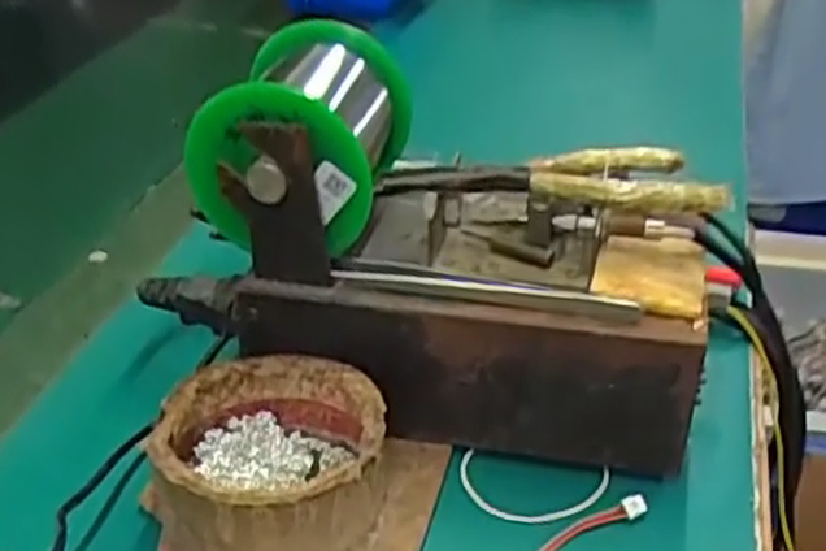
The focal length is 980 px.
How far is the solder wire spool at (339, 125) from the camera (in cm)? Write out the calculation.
Edges: (332, 19), (332, 256)
True span ≈ 9.2 cm
Span in pixels = 256 - 19 = 237 px
Depth = focal length * true span / span in pixels = 980 * 9.2 / 237 = 38.0 cm
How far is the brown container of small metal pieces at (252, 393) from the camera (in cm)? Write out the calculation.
Edges: (146, 441), (385, 439)
True span ≈ 8.8 cm
Span in pixels = sqrt((385 - 146)^2 + (441 - 439)^2) = 239 px
Depth = focal length * true span / span in pixels = 980 * 8.8 / 239 = 36.1 cm
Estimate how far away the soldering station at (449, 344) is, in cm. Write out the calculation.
Edges: (218, 173), (699, 400)
True span ≈ 22.1 cm
Span in pixels = sqrt((699 - 218)^2 + (400 - 173)^2) = 532 px
Depth = focal length * true span / span in pixels = 980 * 22.1 / 532 = 40.7 cm
